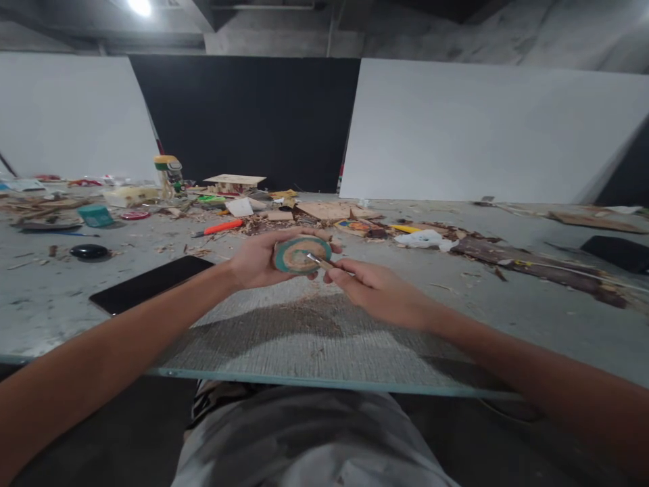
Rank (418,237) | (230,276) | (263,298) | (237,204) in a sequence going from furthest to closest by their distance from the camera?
(237,204) → (418,237) → (263,298) → (230,276)

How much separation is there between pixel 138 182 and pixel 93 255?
916mm

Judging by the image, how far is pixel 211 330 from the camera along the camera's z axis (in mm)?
246

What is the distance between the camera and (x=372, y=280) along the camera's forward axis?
22.9 centimetres

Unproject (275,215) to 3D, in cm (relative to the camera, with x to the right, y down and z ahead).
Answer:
(-15.0, -11.2, 63.9)

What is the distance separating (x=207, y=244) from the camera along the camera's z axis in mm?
451

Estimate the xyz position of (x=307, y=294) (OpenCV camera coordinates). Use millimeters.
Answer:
(-26, 104, 331)

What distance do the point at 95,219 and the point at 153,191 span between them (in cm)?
29.4

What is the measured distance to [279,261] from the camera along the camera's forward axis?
255 mm

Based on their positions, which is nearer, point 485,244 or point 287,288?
point 287,288

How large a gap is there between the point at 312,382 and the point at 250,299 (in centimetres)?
15.3

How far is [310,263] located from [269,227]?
33.8cm

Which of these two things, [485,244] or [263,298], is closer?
[263,298]

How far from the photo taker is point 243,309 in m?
0.285

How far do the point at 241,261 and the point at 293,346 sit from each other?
142 millimetres

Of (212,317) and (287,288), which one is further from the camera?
(287,288)

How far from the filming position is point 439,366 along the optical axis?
24.9 centimetres

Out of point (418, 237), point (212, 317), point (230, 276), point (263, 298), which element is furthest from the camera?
point (418, 237)

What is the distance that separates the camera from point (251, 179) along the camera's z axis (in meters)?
0.874

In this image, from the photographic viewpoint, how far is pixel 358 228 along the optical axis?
0.584 m

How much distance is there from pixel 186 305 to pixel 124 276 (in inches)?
8.72

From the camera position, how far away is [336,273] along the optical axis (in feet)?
0.798

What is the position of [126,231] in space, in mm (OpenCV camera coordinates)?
(-498, -40, 476)
